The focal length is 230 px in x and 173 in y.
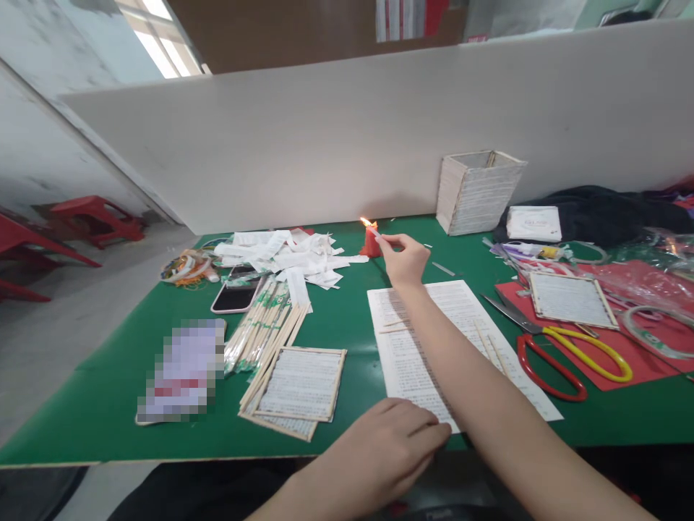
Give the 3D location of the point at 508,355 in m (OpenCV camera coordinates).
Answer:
(0.226, 0.176, 0.303)

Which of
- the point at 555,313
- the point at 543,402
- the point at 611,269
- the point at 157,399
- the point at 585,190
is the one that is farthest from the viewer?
the point at 585,190

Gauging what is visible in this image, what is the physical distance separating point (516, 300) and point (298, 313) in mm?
383

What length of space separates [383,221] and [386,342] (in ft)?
1.428

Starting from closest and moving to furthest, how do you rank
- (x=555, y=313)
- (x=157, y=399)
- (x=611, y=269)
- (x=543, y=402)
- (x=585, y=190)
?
(x=543, y=402) → (x=157, y=399) → (x=555, y=313) → (x=611, y=269) → (x=585, y=190)

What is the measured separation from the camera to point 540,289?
368 mm

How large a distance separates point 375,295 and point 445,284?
0.134m

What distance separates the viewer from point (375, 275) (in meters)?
0.485

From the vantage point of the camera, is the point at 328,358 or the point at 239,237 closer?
the point at 328,358

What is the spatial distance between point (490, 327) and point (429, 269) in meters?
0.175

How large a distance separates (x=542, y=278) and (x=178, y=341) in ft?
1.990

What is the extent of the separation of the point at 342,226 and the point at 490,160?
16.07 inches

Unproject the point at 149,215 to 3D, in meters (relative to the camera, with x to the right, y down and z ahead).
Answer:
(-2.010, -0.614, 2.504)

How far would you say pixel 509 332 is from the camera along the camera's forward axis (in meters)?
0.328

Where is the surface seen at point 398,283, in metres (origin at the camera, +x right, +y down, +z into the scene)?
(0.076, 0.043, 0.326)

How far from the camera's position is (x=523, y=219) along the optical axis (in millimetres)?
483

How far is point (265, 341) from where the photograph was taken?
14.76 inches

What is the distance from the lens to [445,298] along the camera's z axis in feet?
1.309

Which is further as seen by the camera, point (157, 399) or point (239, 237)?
point (239, 237)

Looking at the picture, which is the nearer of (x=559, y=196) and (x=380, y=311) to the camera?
(x=380, y=311)

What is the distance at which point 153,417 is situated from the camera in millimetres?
304

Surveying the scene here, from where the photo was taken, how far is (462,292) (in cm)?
40.3

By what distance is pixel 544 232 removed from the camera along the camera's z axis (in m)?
0.455
